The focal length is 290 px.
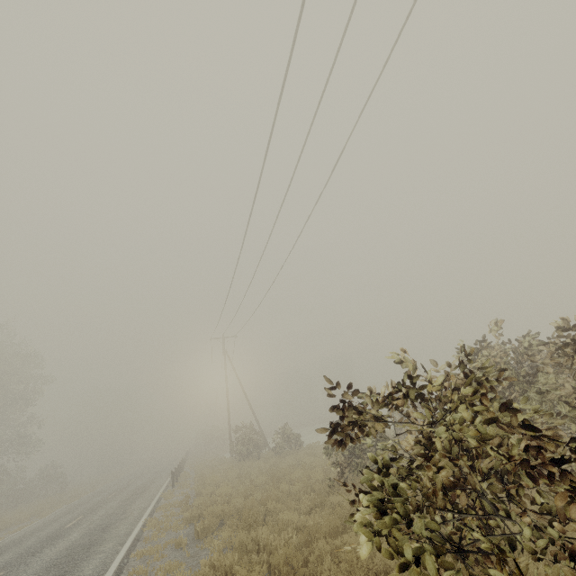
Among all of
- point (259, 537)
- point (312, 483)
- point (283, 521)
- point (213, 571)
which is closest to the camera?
point (213, 571)

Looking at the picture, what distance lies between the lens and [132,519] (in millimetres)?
12258

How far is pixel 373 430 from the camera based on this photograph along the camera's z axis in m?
3.27

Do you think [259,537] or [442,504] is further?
[259,537]

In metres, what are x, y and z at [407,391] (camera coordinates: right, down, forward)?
(1.28, 1.12, 3.09)

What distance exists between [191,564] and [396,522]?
24.3ft

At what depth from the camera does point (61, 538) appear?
11477 millimetres

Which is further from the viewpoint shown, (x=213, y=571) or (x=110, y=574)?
(x=110, y=574)

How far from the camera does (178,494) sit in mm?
16609

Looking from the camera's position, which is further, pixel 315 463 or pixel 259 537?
pixel 315 463

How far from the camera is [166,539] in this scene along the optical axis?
369 inches

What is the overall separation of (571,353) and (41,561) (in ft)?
50.1

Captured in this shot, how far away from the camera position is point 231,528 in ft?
27.6

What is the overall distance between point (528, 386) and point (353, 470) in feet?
21.6

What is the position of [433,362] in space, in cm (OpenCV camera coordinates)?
(199, 102, 395)

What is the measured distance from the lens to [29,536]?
1337 cm

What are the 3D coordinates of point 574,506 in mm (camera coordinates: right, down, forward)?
(2169, 1652, 2180)

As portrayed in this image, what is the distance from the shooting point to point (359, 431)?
3371 mm

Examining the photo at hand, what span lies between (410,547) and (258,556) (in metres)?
6.21

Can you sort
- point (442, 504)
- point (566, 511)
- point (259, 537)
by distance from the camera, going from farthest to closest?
point (259, 537) > point (442, 504) > point (566, 511)

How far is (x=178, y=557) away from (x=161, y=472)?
88.3ft

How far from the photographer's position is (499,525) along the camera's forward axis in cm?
283
